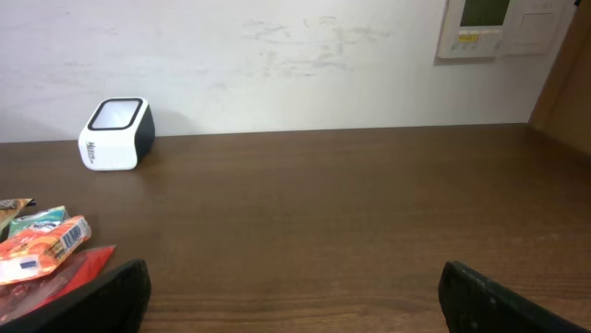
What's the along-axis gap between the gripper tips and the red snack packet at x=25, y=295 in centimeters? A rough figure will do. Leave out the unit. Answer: 10
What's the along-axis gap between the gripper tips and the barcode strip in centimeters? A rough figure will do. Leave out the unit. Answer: 15
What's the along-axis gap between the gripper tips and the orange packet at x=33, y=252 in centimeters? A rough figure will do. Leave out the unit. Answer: 12
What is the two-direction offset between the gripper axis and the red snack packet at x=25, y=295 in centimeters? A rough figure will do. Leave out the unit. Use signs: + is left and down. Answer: 22, 13
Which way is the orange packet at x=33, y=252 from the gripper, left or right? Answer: left
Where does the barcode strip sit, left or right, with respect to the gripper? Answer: left
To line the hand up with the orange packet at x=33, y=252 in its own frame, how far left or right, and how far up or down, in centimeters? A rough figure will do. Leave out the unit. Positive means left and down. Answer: 21, 10
